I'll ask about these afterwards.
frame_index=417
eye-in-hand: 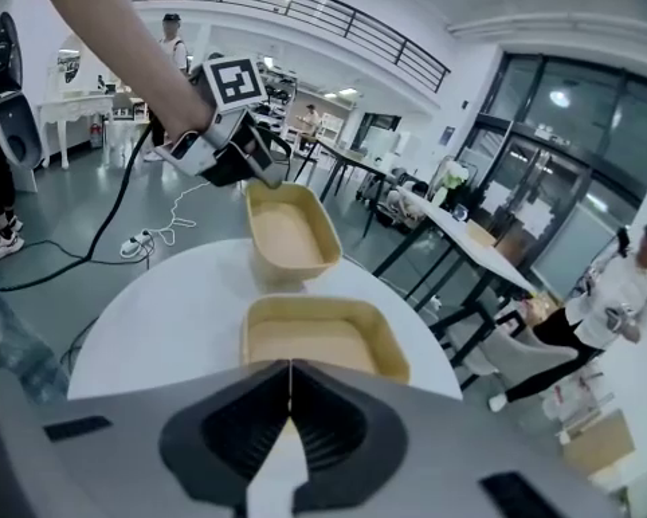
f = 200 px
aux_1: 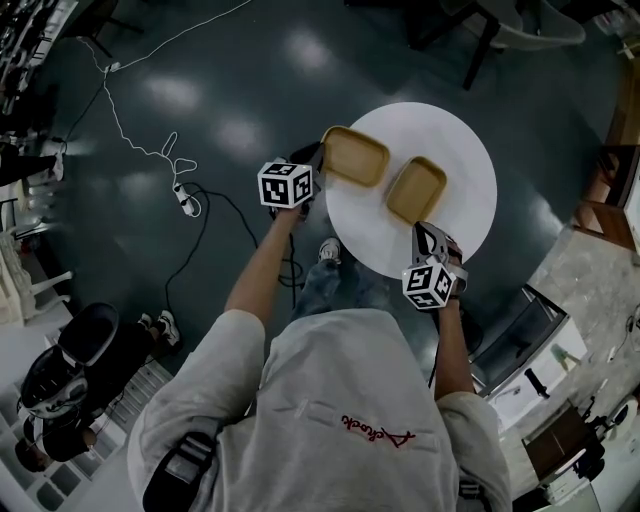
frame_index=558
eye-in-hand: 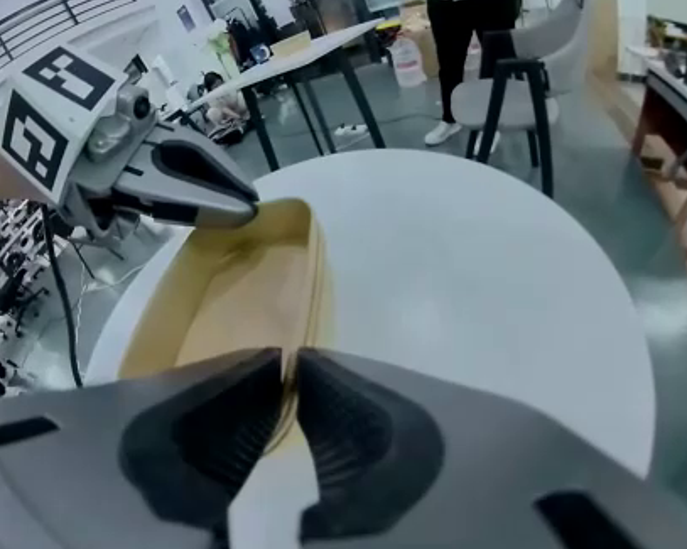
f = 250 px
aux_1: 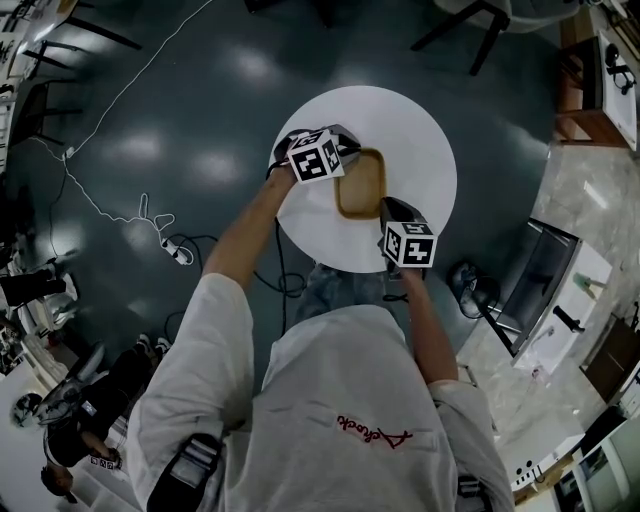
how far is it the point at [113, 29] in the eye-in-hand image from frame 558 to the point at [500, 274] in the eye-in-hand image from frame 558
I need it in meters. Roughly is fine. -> The point at [113, 29] in the eye-in-hand image from frame 558 and the point at [500, 274] in the eye-in-hand image from frame 558 sit about 5.5 meters from each other.
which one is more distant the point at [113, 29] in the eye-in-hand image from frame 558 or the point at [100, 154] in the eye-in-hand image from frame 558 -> Of the point at [113, 29] in the eye-in-hand image from frame 558 and the point at [100, 154] in the eye-in-hand image from frame 558, the one with the larger depth is the point at [113, 29] in the eye-in-hand image from frame 558.
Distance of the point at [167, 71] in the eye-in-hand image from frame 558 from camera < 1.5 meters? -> No.
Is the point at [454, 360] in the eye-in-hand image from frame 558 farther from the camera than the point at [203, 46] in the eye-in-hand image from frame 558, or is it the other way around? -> Out of the point at [454, 360] in the eye-in-hand image from frame 558 and the point at [203, 46] in the eye-in-hand image from frame 558, the one further from the camera is the point at [203, 46] in the eye-in-hand image from frame 558.
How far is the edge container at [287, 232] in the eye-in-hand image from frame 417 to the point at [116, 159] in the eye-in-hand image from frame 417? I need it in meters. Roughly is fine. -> Going straight from the edge container at [287, 232] in the eye-in-hand image from frame 417 to the point at [116, 159] in the eye-in-hand image from frame 417 covers 3.1 meters.
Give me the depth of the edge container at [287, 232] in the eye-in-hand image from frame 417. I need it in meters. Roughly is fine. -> The edge container at [287, 232] in the eye-in-hand image from frame 417 lies at roughly 0.3 meters from the camera.
